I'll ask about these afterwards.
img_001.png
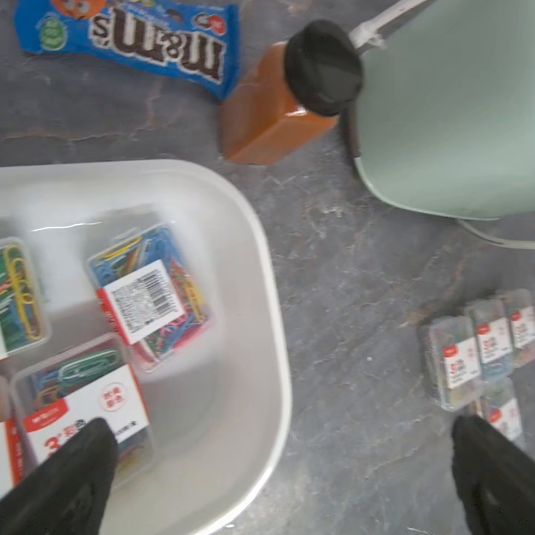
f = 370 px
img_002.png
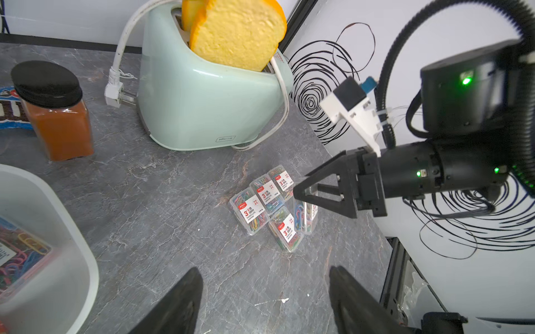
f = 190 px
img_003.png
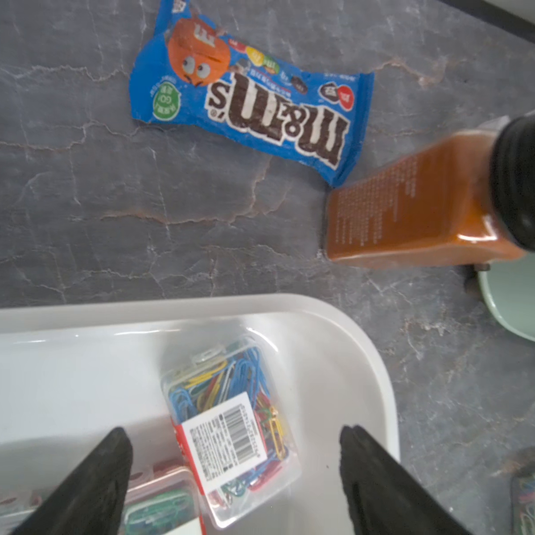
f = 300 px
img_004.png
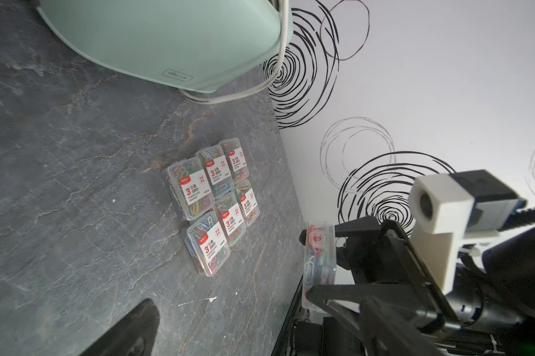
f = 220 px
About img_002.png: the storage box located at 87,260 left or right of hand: left
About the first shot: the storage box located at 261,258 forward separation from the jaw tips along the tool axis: 104mm
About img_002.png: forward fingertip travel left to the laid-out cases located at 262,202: 227mm
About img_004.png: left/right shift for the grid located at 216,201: left: 63mm
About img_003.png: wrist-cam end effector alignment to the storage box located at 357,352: right: 49mm, then up: 6mm
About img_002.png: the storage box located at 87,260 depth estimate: 163mm
